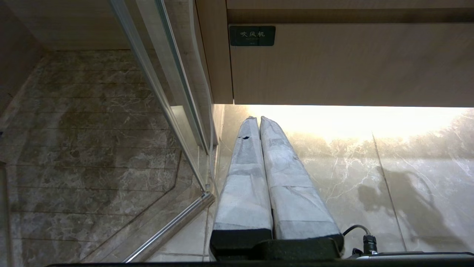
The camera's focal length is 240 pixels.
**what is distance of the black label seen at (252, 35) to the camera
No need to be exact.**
50 cm

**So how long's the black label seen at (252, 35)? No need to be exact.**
10 cm

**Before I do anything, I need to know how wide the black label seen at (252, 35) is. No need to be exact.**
4 cm

